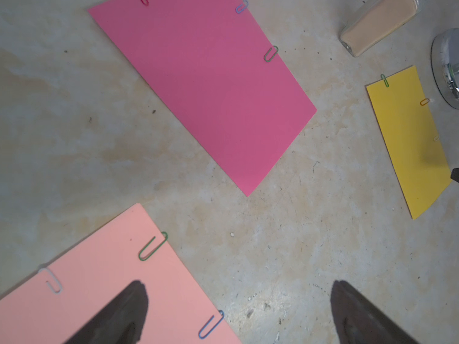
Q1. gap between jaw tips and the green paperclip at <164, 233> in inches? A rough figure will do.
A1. Approximately 4 inches

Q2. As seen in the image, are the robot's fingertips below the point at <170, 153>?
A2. Yes

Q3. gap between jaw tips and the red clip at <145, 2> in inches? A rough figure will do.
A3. Approximately 9 inches

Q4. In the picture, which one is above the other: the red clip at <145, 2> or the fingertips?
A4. The red clip at <145, 2>

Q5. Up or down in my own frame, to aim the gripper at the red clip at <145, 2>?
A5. Up

